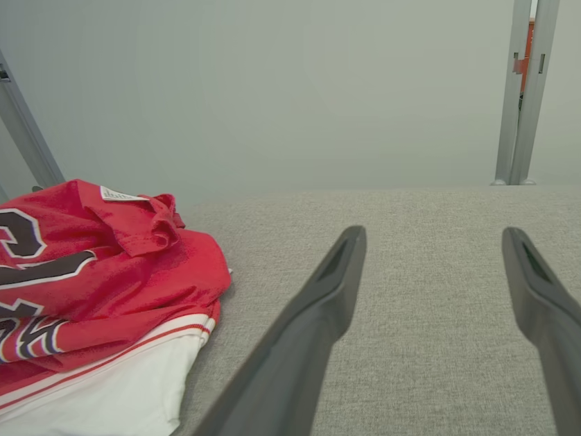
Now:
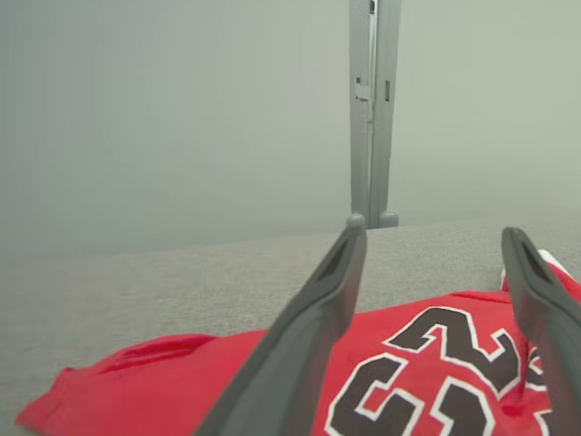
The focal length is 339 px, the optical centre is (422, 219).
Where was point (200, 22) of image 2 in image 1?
[393, 10]
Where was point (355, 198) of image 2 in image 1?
[499, 165]
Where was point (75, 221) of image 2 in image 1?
[288, 172]
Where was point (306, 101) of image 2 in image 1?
[468, 75]
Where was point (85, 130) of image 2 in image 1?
[303, 101]
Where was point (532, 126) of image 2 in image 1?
out of view
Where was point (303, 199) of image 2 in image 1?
[455, 164]
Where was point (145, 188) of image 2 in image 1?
[338, 148]
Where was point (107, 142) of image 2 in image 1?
[316, 111]
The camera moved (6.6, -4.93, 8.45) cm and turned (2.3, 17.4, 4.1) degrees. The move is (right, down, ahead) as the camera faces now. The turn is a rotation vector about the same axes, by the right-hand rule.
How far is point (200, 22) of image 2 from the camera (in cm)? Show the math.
Same point in image 1: (393, 10)
Lens distortion: too large to triangulate
Depth ≈ 46.7 cm
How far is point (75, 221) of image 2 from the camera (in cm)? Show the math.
Same point in image 1: (288, 172)
Lens distortion: too large to triangulate
Depth ≈ 52.9 cm
